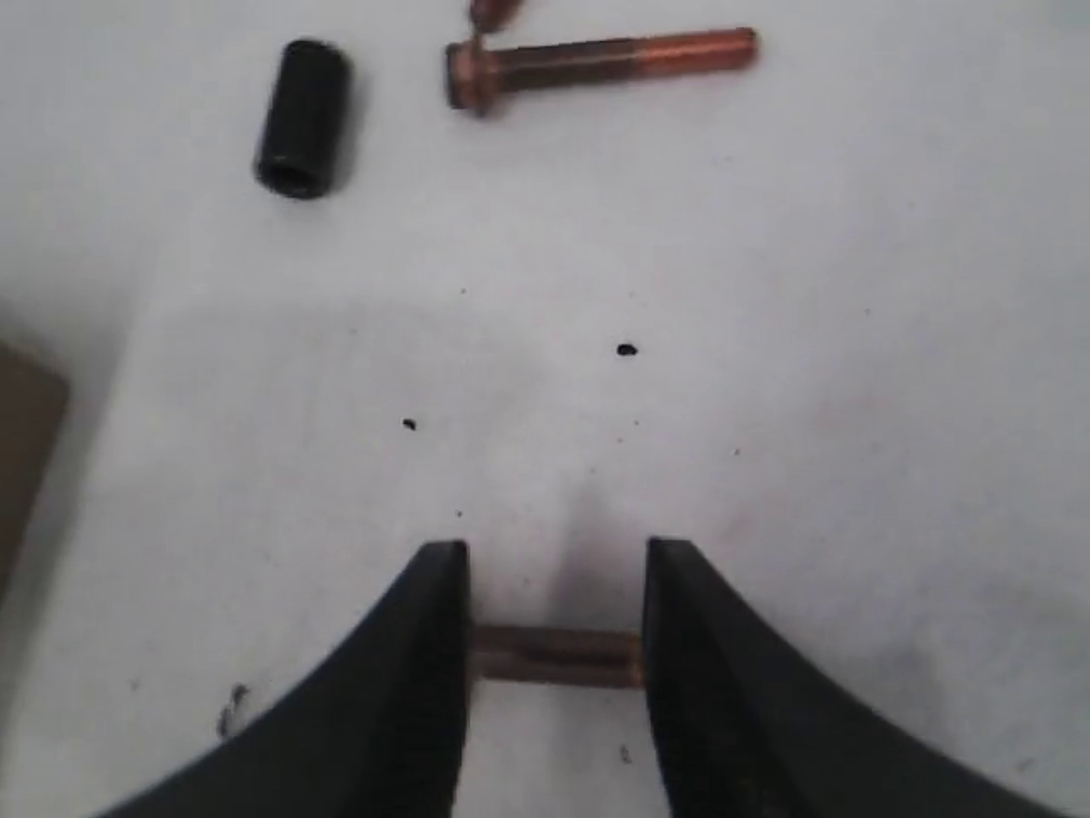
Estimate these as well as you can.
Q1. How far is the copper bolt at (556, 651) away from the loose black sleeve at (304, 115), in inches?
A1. 5.6 in

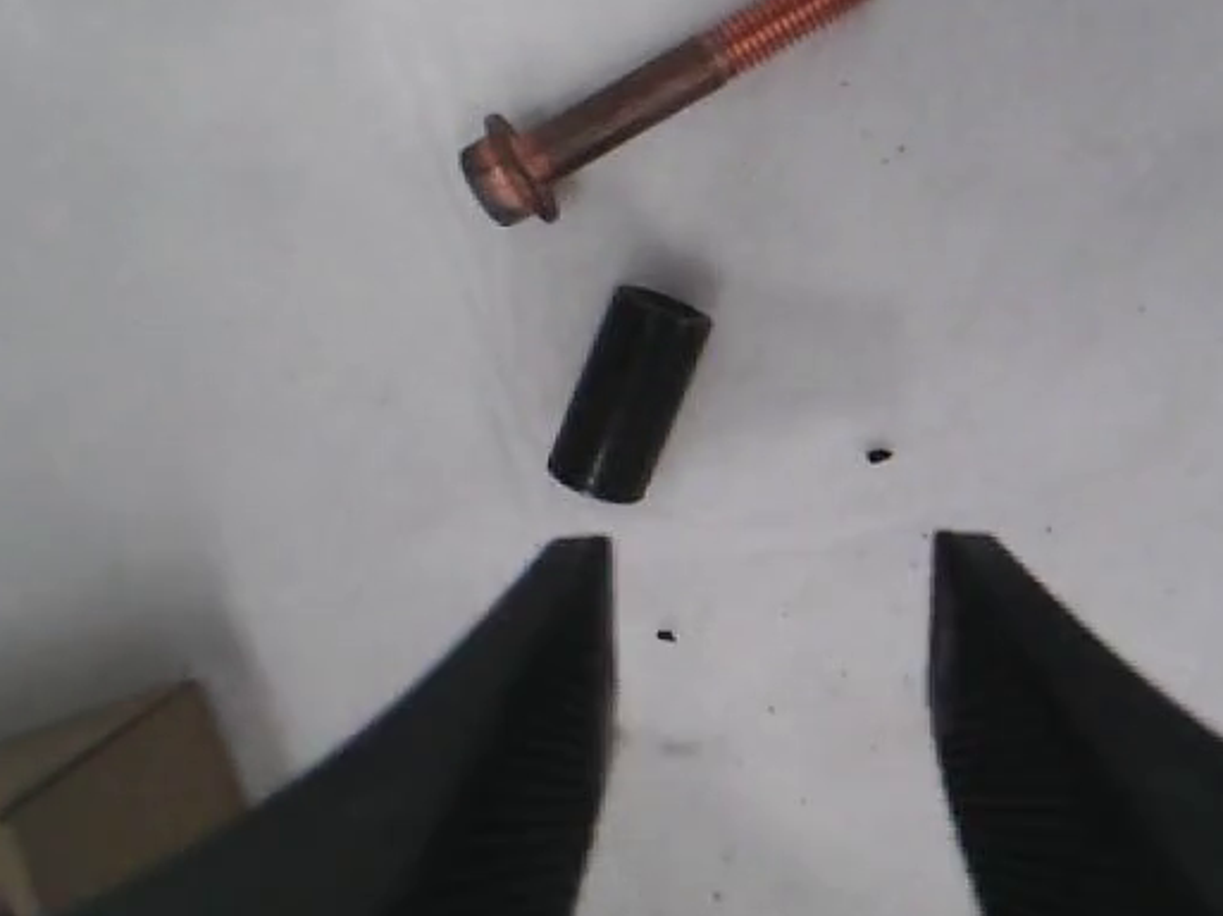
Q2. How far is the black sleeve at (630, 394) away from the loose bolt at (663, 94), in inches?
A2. 2.0 in

